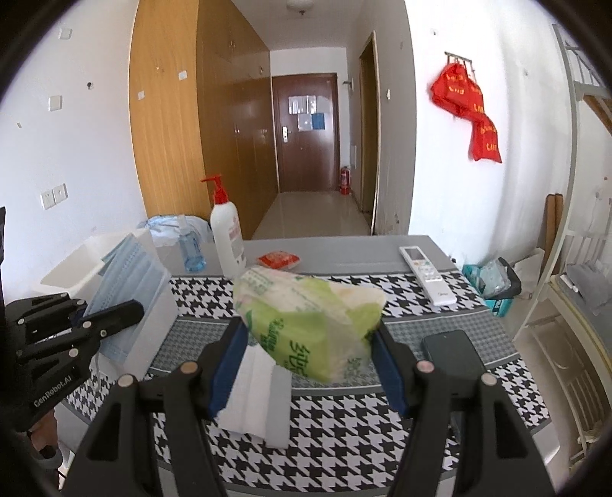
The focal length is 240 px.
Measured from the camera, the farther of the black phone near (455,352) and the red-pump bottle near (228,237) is the red-pump bottle.
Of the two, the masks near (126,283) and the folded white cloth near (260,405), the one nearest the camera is the masks.
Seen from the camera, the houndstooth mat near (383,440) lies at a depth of 176 mm.
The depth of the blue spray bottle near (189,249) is 448 mm.
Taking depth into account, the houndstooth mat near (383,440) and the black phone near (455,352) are 149 mm apart.
